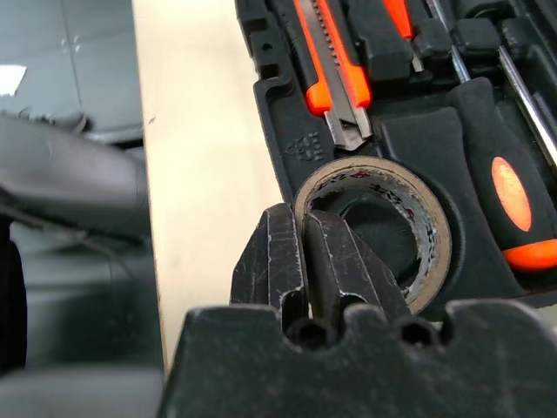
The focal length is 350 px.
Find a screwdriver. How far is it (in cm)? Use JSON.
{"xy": [513, 196], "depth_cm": 13.2}
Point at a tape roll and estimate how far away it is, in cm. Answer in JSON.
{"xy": [379, 178], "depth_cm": 13.4}
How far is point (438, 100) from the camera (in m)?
0.16
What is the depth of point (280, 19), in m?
0.17
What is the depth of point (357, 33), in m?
0.16
